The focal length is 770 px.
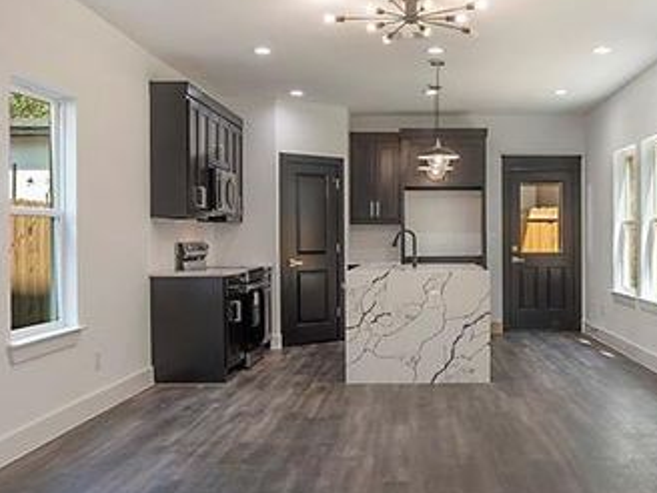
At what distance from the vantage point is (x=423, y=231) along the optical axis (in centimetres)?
986

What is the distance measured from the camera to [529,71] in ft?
22.7

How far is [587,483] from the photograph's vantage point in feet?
11.6

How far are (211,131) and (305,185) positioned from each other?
171cm

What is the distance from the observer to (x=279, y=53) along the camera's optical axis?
646cm

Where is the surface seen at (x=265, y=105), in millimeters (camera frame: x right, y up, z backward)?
(-609, 1522, -8435)

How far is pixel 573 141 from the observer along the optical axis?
9.30 metres

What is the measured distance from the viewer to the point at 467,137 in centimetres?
924

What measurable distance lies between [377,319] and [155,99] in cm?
259

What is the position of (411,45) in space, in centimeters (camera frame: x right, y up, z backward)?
(70, 161, -611)

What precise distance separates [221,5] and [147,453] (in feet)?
9.23

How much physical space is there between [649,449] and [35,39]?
4179mm

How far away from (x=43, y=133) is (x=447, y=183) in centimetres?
527

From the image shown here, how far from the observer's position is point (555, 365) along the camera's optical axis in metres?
6.92

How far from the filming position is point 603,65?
6.54m

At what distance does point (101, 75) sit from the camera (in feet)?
18.5

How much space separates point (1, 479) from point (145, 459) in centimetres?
67

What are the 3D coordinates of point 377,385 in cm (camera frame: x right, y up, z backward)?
(44, -113, -630)
